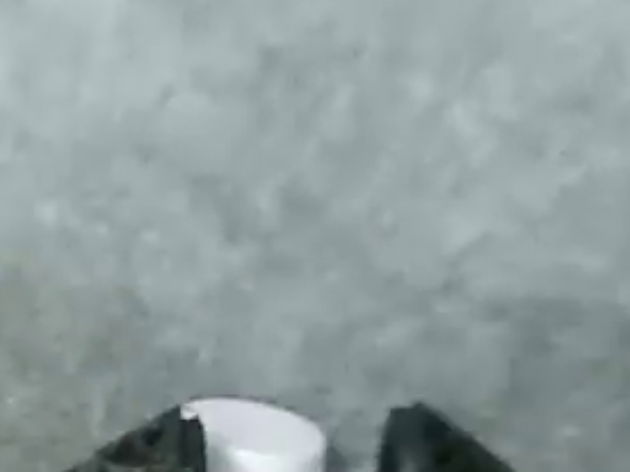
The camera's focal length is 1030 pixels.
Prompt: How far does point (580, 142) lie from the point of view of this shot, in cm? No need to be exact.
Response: 13 centimeters

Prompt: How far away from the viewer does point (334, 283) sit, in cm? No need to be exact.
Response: 14 centimeters

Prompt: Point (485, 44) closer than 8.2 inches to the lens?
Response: yes

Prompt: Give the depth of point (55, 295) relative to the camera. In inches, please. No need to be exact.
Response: 6 inches

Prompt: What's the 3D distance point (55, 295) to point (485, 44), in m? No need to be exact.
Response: 0.07 meters

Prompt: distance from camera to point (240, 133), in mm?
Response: 135 millimeters

